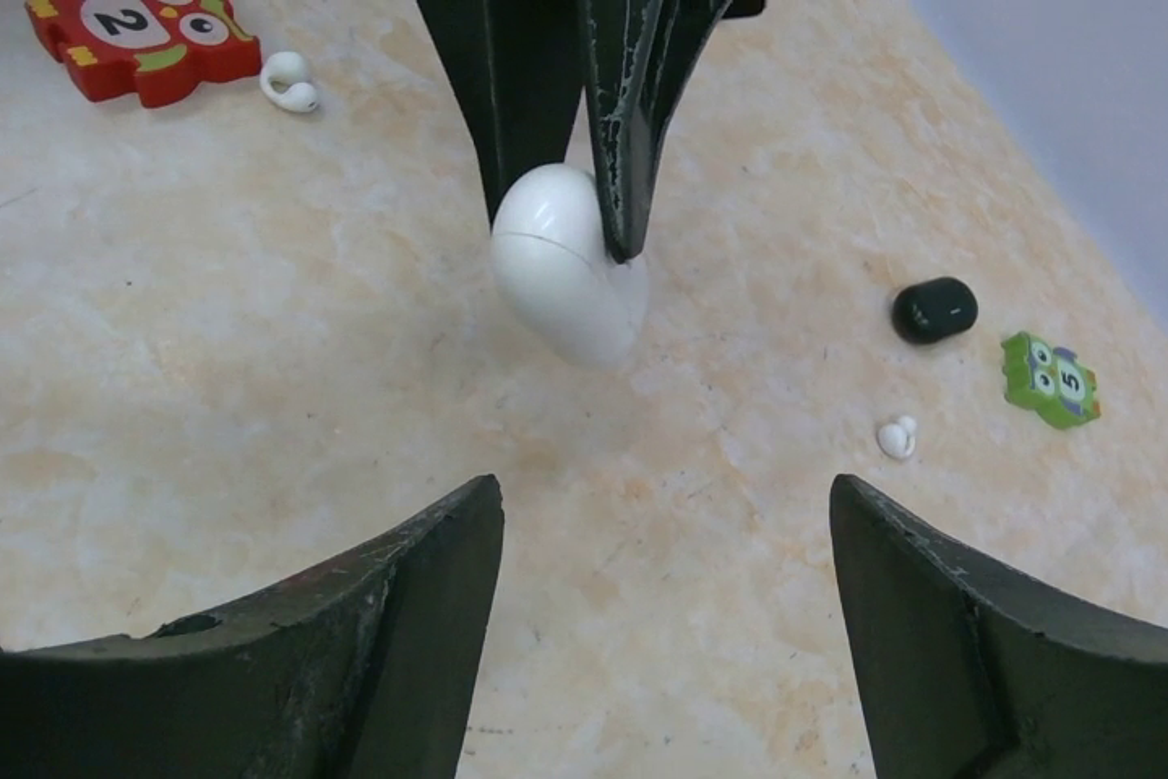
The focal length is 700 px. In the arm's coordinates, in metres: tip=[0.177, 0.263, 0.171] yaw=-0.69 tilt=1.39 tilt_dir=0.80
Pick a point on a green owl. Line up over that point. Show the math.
Green owl: at (1050, 382)
Where the gripper would land: (500, 622)
Gap right in the picture ≈ 0.334 m
Gap up in the picture ≈ 0.175 m
Picture right, in the arm's axes = (cos(yaw), sin(yaw)) = (cos(-0.69), sin(-0.69)) = (0.771, -0.637)
Picture up, in the arm's axes = (-sin(yaw), cos(yaw)) = (0.637, 0.771)
Move = gap right · picture right + gap up · picture up = 0.334 · (0.771, -0.637) + 0.175 · (0.637, 0.771) = (0.369, -0.078) m
Target = tip + move = (0.177, 0.263) + (0.369, -0.078) = (0.546, 0.185) m
Length of the move = √(0.369² + (-0.078)²) = 0.377 m
Lined up to begin with (within 0.02 m)? 0.377 ≥ 0.02, so no
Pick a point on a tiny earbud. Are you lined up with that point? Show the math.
Tiny earbud: at (286, 72)
Where the gripper would land: (500, 622)
Gap right in the picture ≈ -0.132 m
Gap up in the picture ≈ 0.228 m
Picture right, in the arm's axes = (cos(yaw), sin(yaw)) = (cos(-0.69), sin(-0.69)) = (0.771, -0.637)
Picture up, in the arm's axes = (-sin(yaw), cos(yaw)) = (0.637, 0.771)
Move = gap right · picture right + gap up · picture up = -0.132 · (0.771, -0.637) + 0.228 · (0.637, 0.771) = (0.043, 0.260) m
Target = tip + move = (0.177, 0.263) + (0.043, 0.260) = (0.220, 0.523) m
Length of the move = √(0.043² + 0.260²) = 0.264 m
Lined up (within 0.02 m)? 0.264 ≥ 0.02, so no
